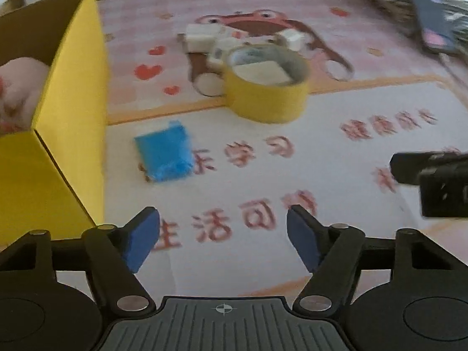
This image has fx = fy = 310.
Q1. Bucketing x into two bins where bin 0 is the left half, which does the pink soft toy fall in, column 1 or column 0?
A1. Column 0

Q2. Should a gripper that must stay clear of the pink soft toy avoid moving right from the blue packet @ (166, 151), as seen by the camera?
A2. No

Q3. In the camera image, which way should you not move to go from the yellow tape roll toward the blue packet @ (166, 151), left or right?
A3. Right

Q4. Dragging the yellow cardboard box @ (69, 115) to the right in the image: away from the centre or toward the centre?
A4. Toward the centre

